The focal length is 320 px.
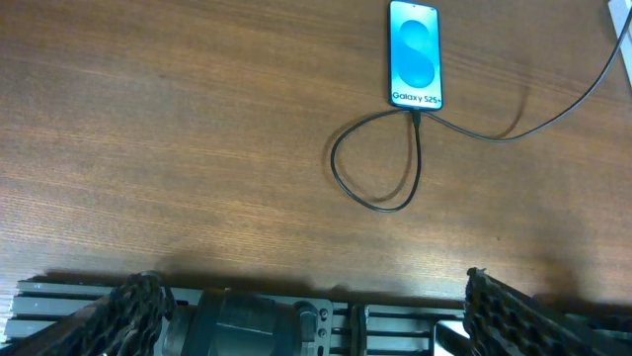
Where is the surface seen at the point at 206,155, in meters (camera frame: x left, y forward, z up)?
(0.125, 0.366, 0.026)

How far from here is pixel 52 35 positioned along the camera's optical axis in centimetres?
35.0

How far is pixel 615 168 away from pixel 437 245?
0.338m

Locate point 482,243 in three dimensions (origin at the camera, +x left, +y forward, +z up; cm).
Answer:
(-22.1, 42.5, -8.7)

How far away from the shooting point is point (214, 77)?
0.382 meters

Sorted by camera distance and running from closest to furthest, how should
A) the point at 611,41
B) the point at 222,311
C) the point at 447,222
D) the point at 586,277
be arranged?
the point at 222,311, the point at 447,222, the point at 586,277, the point at 611,41

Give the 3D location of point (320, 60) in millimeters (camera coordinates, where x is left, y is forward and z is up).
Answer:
(-5, 415, 152)

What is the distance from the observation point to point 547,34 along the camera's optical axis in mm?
508

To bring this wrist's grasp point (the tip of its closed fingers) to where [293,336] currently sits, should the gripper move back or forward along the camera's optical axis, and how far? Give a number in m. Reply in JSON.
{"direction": "forward", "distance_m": 0.118}

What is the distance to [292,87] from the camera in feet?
1.316

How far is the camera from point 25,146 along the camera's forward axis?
32.8 cm

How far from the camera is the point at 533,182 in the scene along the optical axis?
0.458 meters

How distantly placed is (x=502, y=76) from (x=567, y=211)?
0.718ft

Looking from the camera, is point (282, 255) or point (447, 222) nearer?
point (282, 255)

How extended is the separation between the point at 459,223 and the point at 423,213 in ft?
0.179

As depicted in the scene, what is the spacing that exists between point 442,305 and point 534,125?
0.300m

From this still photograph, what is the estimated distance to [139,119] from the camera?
35.6 cm

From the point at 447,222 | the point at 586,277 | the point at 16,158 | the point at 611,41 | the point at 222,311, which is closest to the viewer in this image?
the point at 222,311

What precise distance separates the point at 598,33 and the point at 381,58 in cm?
40.6

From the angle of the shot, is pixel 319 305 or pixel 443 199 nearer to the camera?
pixel 319 305

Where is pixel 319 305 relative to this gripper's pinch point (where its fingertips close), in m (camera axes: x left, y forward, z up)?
(-0.004, 0.248, -0.102)

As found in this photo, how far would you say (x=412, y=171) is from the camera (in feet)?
1.375

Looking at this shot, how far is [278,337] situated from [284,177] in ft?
0.675

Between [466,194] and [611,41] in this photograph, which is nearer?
[466,194]

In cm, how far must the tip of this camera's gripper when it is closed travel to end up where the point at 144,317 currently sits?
4.7

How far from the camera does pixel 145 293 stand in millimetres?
87

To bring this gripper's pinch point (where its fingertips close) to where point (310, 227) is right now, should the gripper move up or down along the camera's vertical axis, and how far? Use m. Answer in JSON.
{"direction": "down", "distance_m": 0.024}
